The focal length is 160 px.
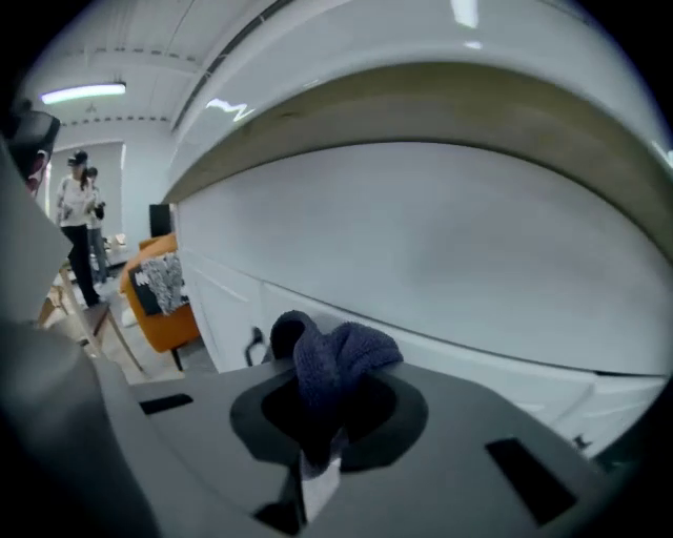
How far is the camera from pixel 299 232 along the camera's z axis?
9.4cm

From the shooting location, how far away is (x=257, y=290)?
0.137 m

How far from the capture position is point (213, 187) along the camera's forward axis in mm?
132

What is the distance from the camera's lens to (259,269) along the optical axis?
0.126 m

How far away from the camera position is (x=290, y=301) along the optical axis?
0.116m

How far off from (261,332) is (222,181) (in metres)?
0.161

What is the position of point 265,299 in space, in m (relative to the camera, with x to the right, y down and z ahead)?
(-0.064, 0.027, 0.134)

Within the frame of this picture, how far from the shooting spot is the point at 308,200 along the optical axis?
86mm

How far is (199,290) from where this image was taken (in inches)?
9.89

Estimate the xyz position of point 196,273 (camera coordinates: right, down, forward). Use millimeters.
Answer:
(-258, 6, 234)

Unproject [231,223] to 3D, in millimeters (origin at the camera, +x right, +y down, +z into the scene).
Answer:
(-98, -44, 129)

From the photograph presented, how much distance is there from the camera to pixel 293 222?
0.093m

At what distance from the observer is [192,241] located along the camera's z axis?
204mm
